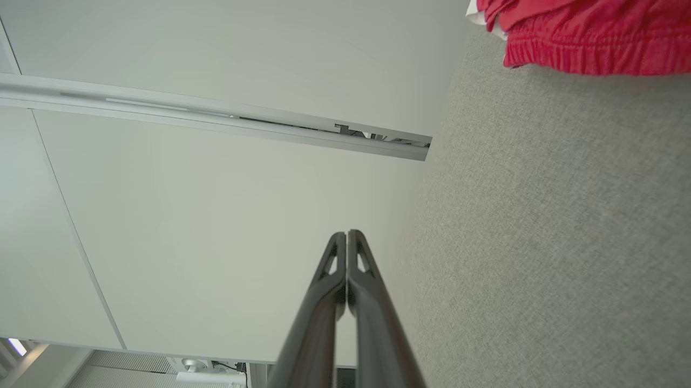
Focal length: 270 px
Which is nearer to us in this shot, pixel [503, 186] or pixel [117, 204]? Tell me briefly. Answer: Pixel [503, 186] is closer to the camera.
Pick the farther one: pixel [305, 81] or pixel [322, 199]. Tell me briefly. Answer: Pixel [322, 199] lies farther out.
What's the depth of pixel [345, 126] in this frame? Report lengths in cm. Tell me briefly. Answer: Roughly 67.1 cm from the viewpoint.
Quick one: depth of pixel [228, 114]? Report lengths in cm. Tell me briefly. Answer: About 65.5 cm.
